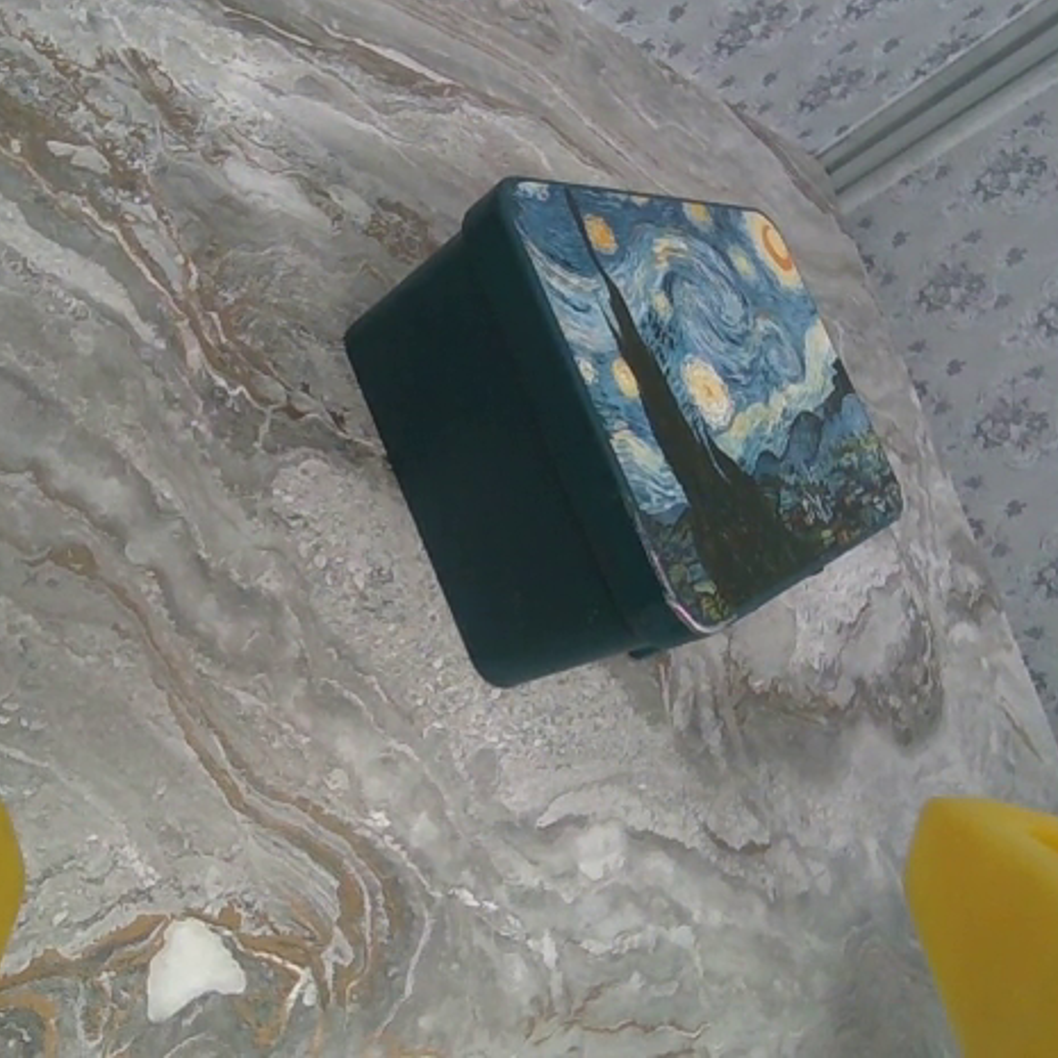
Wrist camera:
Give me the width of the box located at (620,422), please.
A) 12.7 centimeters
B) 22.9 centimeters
A)
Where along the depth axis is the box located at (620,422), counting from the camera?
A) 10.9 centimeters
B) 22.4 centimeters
B)
